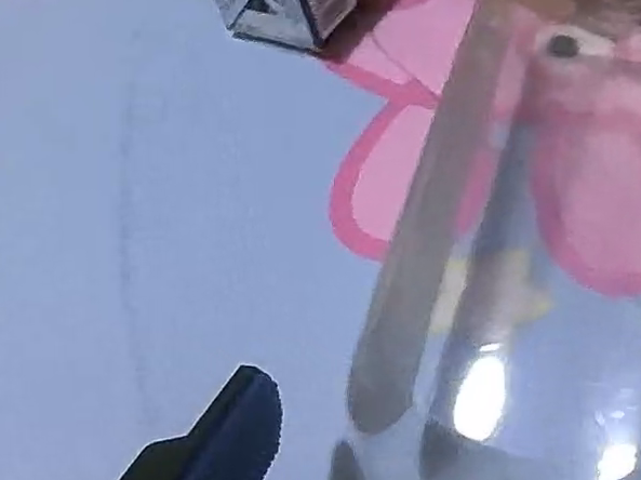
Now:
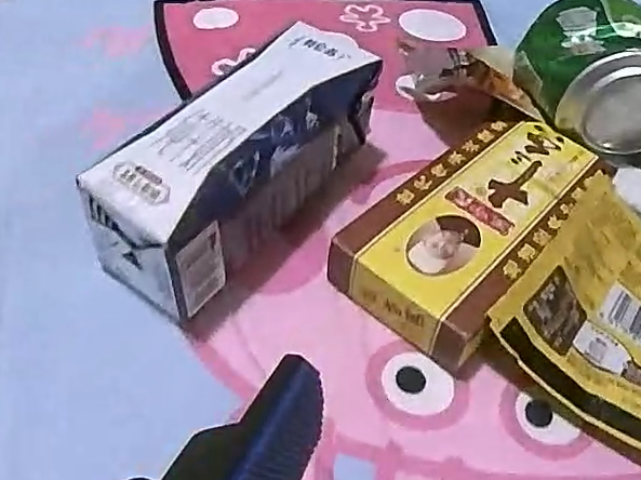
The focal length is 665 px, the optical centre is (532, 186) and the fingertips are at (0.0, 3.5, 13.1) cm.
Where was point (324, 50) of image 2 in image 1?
out of view
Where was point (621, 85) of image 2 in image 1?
out of view
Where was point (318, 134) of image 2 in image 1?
out of view
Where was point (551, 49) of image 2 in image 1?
out of view
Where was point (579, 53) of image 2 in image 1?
out of view
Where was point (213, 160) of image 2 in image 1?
out of view
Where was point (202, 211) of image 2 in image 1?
out of view
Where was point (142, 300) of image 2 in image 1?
[274, 45]
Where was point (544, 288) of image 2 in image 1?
out of view
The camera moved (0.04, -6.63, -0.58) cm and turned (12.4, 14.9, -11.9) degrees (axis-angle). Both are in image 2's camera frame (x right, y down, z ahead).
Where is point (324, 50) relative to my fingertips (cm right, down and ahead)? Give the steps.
In image 1: out of view, so can't triangulate
Estimated depth: about 24.7 cm
Right of the camera: about -8.1 cm
Down from the camera: about -5.3 cm
Offset = (right, down, depth) - fingertips = (-8.1, -5.3, 24.7) - (0.0, 3.5, 13.1) = (-8.1, -8.8, 11.6) cm
Would the fingertips close on that exact spot? no
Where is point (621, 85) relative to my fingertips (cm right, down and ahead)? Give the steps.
In image 1: out of view, so can't triangulate
Estimated depth: about 28.4 cm
Right of the camera = (x - centre x) * depth / focal length = (621 - 532) * 28.4 / 665 = 3.8 cm
Down from the camera = (y - centre y) * depth / focal length = (85 - 186) * 28.4 / 665 = -4.3 cm
Offset = (right, down, depth) - fingertips = (3.8, -4.3, 28.4) - (0.0, 3.5, 13.1) = (3.8, -7.8, 15.3) cm
Would the fingertips close on that exact spot? no
